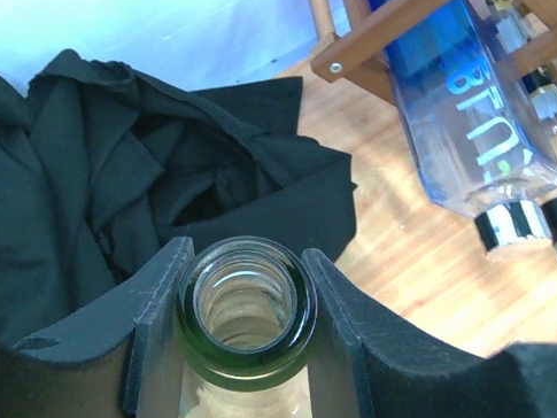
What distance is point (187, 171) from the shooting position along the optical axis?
0.378 metres

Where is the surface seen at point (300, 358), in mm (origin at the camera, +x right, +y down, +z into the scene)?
(5, 36, 121)

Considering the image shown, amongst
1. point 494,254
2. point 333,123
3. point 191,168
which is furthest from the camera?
point 333,123

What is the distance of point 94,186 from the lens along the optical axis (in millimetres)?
347

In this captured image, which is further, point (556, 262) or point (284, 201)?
point (556, 262)

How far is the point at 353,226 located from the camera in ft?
1.219

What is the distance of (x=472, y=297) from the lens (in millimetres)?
402

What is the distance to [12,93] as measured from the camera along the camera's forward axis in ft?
1.049

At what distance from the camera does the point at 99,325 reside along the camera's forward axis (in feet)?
0.273

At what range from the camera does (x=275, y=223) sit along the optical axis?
1.137 feet

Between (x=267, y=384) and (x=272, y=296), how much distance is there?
0.071 feet

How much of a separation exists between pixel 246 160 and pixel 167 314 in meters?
0.289

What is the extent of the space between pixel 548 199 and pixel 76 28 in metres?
0.359

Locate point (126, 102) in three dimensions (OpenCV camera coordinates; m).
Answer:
(-0.109, -0.076, 0.348)

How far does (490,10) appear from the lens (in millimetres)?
338

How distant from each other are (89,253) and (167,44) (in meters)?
0.195

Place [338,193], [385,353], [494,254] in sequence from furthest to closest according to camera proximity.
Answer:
1. [338,193]
2. [494,254]
3. [385,353]

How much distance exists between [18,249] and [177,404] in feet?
0.725

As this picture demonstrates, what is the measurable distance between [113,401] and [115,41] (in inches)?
14.76

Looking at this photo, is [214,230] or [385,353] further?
[214,230]

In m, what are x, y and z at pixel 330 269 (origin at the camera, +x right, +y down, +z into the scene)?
(0.012, 0.015, 0.123)

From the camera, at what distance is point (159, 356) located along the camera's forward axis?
9.1cm

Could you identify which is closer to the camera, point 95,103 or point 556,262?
point 95,103
